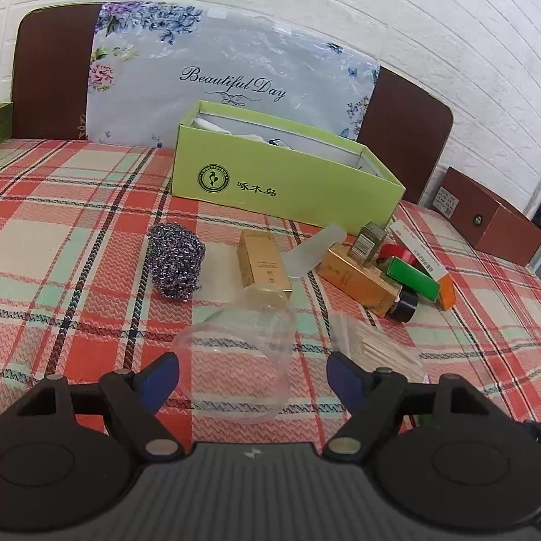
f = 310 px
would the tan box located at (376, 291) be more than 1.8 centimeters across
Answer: Yes.
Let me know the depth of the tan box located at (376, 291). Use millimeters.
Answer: 273 millimeters.
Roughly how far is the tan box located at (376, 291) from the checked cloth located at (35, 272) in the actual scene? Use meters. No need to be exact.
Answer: 0.30 meters.
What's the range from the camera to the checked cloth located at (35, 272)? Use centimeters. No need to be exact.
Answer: 21 centimeters.
